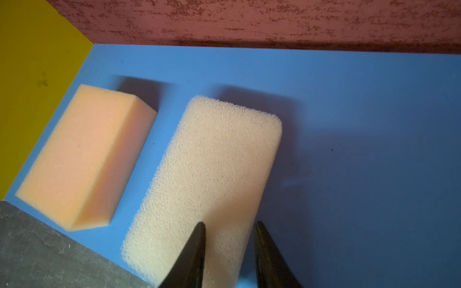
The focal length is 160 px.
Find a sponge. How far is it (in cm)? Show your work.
Location: (209, 183)
Edges: (152, 180), (256, 212)
Span in pixels = √((256 − 152)² + (212 − 180)²) = 109 px
Actual span ≈ 6.9 cm
Distance from the camera = focal length × actual span / span in pixels = 160 × 6.9 / 109 = 10.1 cm
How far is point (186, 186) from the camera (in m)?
0.100
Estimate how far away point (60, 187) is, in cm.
12.1
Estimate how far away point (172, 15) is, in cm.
29.8
